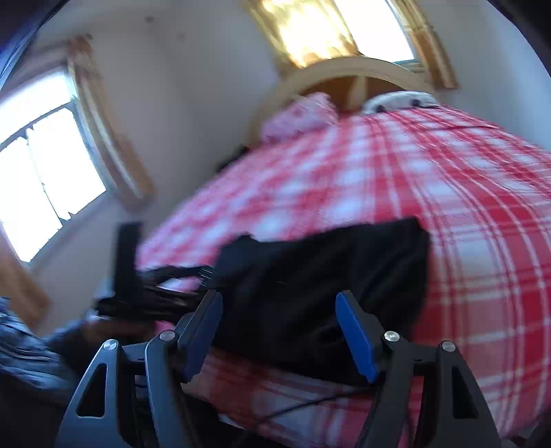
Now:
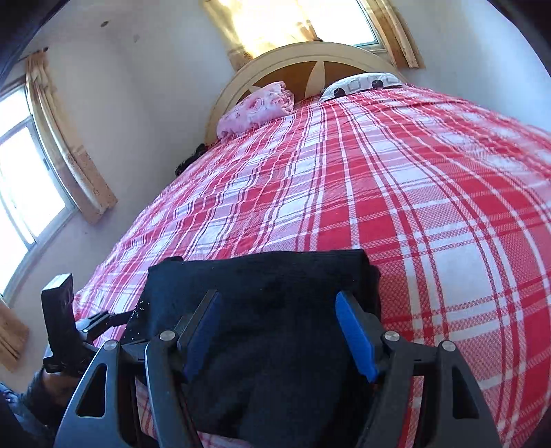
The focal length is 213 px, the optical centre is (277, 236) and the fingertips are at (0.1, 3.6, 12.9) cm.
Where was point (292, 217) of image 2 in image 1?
[342, 219]
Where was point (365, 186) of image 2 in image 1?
[404, 198]
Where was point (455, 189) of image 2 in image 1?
[476, 203]
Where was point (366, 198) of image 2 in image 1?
[405, 207]
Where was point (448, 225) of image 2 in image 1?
[467, 225]
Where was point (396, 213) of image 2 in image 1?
[428, 217]
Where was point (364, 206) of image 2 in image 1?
[403, 213]
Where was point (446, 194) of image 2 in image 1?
[468, 206]
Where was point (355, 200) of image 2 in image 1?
[396, 208]
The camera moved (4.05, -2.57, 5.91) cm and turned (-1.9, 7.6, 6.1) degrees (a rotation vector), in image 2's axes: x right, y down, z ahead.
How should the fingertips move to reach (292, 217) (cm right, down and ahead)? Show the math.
In image 1: (342, 219)
Lens distortion: too large to triangulate
Depth by eye ≈ 27.3 cm
Right of the camera = (x - centre x) * depth / focal length = (292 - 277) * 27.3 / 213 = 1.9 cm
Down from the camera = (y - centre y) * depth / focal length = (217 - 236) * 27.3 / 213 = -2.4 cm
From the fingertips = (right, down, depth) - fingertips = (1.9, -2.4, 27.3) - (0.1, 3.6, 12.9) = (1.8, -6.0, 14.4) cm
If I closed now, would that point be between the fingertips? no
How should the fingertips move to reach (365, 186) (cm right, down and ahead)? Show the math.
In image 1: (404, 198)
Lens distortion: too large to triangulate
Depth by eye ≈ 24.7 cm
Right of the camera ≈ 11.0 cm
Down from the camera ≈ -6.3 cm
From the fingertips = (right, down, depth) - fingertips = (11.0, -6.3, 24.7) - (0.1, 3.6, 12.9) = (10.9, -9.9, 11.8) cm
If I closed now, would that point be between the fingertips? no
